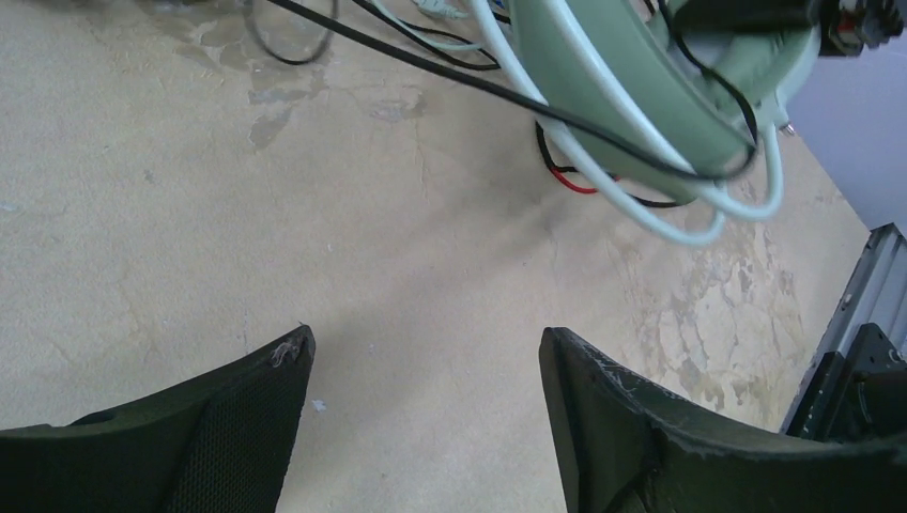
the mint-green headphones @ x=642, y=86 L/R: Right
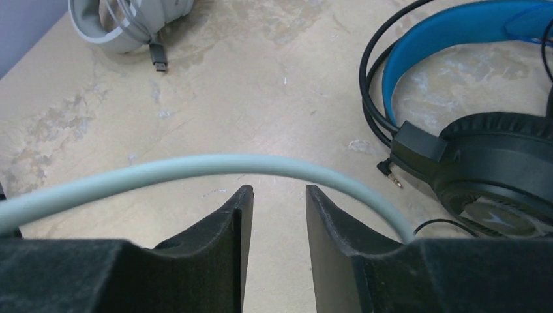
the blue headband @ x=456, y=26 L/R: Right
